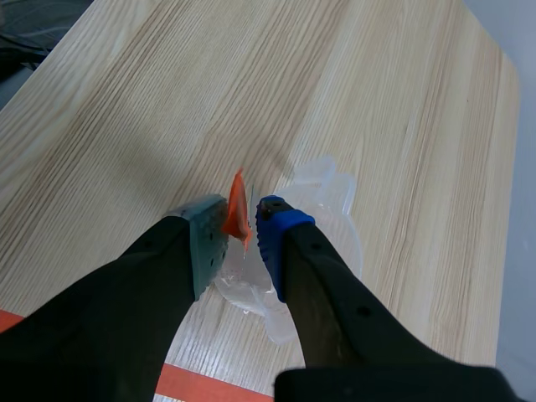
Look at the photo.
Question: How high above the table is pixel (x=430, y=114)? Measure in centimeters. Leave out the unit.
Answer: 0.0

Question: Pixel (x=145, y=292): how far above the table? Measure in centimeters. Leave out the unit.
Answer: 18.0

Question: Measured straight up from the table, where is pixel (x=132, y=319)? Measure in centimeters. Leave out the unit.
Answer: 18.3

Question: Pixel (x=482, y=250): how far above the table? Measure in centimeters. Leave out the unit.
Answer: 0.0

